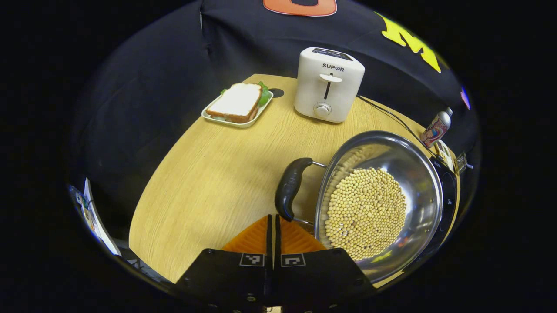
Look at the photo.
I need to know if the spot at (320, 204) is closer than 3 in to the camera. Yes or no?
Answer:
No
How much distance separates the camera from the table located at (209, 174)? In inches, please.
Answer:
7.8 in
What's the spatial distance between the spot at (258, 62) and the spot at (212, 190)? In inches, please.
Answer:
19.8 in
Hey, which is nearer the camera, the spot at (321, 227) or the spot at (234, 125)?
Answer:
The spot at (321, 227)
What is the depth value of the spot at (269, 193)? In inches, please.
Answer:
7.4 in
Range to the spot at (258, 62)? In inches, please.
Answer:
15.5 in
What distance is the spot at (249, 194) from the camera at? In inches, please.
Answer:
7.3 in
